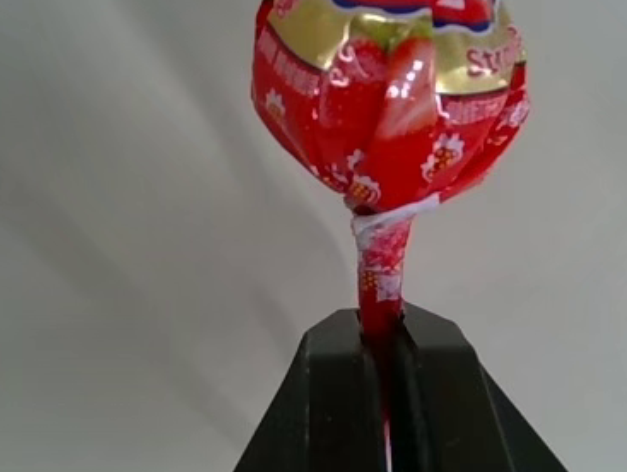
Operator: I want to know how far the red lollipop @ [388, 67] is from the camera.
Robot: roughly 7.7 centimetres
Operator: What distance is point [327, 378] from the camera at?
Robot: roughly 7.4 centimetres
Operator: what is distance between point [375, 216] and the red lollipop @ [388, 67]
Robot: roughly 1.8 centimetres
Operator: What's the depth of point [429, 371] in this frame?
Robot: roughly 7.4 centimetres
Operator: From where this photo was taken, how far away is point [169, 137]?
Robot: roughly 13.5 centimetres
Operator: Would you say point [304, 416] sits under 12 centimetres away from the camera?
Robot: yes
